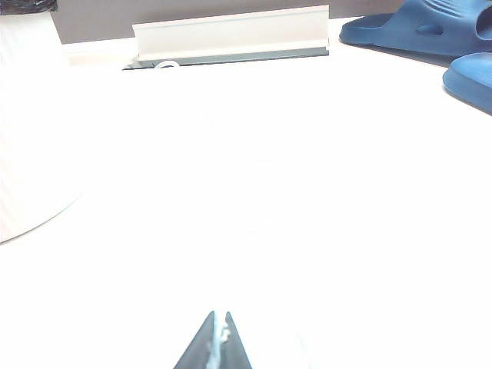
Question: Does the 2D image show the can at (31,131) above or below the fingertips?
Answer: Above

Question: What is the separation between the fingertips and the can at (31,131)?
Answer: Roughly 26.3 cm

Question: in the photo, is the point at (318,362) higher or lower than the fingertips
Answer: Lower

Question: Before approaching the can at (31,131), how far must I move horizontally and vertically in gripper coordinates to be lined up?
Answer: 17.1 cm to the left, 3.0 cm down

